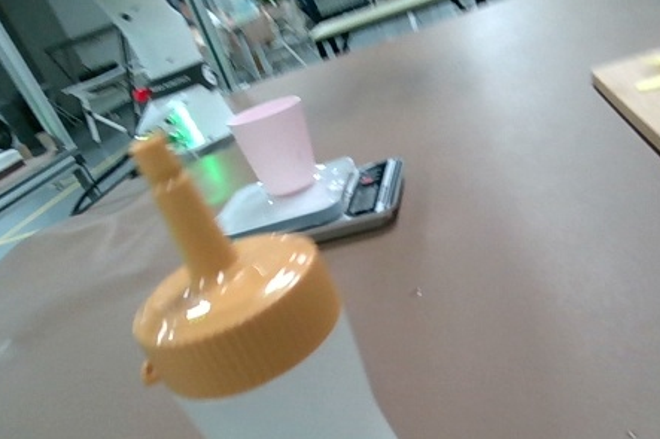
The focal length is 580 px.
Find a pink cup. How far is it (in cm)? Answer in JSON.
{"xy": [268, 130], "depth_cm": 56.5}
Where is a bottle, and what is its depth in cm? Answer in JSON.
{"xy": [243, 331], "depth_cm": 13.4}
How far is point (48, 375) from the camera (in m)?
0.507
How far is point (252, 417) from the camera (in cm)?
14.5
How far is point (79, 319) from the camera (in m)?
0.593
